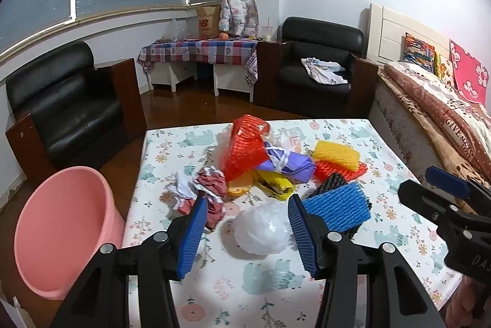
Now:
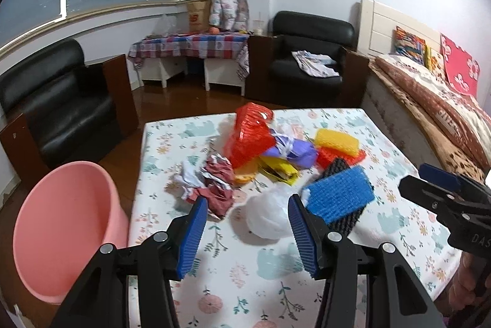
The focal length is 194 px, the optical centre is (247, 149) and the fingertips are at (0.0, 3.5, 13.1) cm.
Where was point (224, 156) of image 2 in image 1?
[218, 167]
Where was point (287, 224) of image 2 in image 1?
[273, 240]
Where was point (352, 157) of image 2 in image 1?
[351, 171]
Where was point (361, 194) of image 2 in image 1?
[357, 213]
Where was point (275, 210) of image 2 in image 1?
[261, 227]
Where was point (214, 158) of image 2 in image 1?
[207, 170]
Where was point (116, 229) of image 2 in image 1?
[109, 236]
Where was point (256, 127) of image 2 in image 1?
[251, 140]
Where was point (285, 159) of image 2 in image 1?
[279, 173]
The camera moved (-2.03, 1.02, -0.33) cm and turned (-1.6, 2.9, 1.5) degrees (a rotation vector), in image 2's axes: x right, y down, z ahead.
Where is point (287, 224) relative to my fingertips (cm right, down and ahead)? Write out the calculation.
Match in image 1: (273, 240)
Lens distortion: small
Without the rotation = (273, 240) rotated by (1.6, -2.9, -1.5) degrees = (265, 232)
Disparity in x = 265 − 287 = -22 px
Pixels from centre = 265 − 247 = 18 px
Depth = (focal length × move right − pixels from centre × move ahead) / disparity = (194 × (-2.03) − 18 × (-0.33)) / (-22) = (-393.82 − (-5.94)) / (-22) = -387.88 / (-22) = 17.6 cm
Right of the camera ≈ 3.9 cm
Down from the camera ≈ 7.2 cm
Offset = (right, down, depth) − fingertips = (3.9, 7.2, 17.6) − (0.0, 3.5, 13.1) = (3.9, 3.7, 4.5) cm
Would closing now pinch that exact spot? no
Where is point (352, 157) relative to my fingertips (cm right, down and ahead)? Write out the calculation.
Match in image 1: (351, 171)
Lens distortion: noticeable, but triangulation still works here
Without the rotation = (351, 171) rotated by (1.6, -2.9, -1.5) degrees = (339, 163)
Disparity in x = 339 − 352 = -13 px
Pixels from centre = 339 − 247 = 92 px
Depth = (focal length × move right − pixels from centre × move ahead) / disparity = (194 × (-2.03) − 92 × (-0.33)) / (-13) = (-393.82 − (-30.36)) / (-13) = -363.46 / (-13) = 28.0 cm
Right of the camera ≈ 16.9 cm
Down from the camera ≈ 1.1 cm
Offset = (right, down, depth) − fingertips = (16.9, 1.1, 28.0) − (0.0, 3.5, 13.1) = (16.9, -2.4, 14.9) cm
Would closing now pinch that exact spot? no
